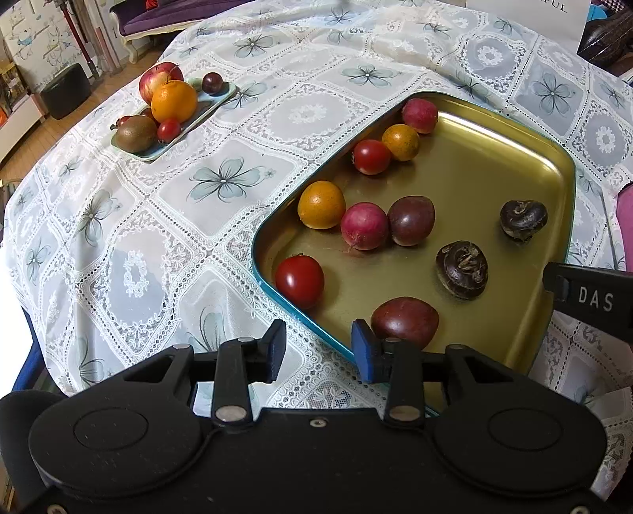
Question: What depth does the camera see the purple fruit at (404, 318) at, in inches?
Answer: 6.7 inches

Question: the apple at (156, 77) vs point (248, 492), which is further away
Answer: the apple at (156, 77)

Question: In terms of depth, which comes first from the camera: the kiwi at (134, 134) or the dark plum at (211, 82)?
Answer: the kiwi

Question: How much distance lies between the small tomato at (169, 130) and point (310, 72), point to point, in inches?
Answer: 8.9 inches

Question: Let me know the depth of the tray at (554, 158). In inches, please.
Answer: 9.5 inches

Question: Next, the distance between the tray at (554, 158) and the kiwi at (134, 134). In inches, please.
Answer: 20.3 inches

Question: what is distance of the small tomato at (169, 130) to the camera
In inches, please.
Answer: 12.7 inches

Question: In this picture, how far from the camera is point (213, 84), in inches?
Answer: 14.7 inches

